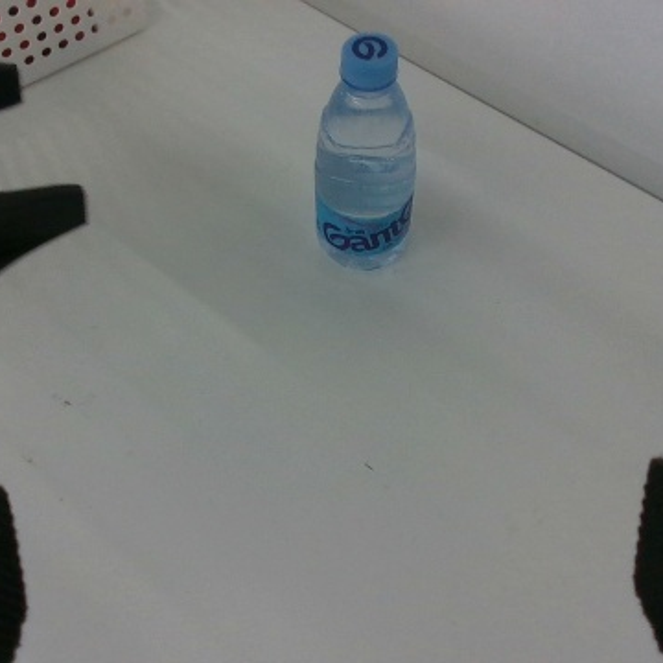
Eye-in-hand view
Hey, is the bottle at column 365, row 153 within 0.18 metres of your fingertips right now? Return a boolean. False
